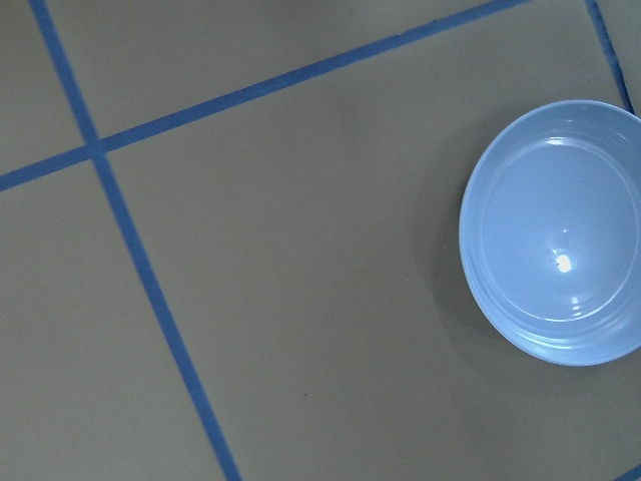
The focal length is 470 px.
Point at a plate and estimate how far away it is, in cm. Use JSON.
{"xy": [551, 230], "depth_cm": 36.6}
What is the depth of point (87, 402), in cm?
31.7
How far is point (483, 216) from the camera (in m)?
0.353
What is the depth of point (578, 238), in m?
0.369
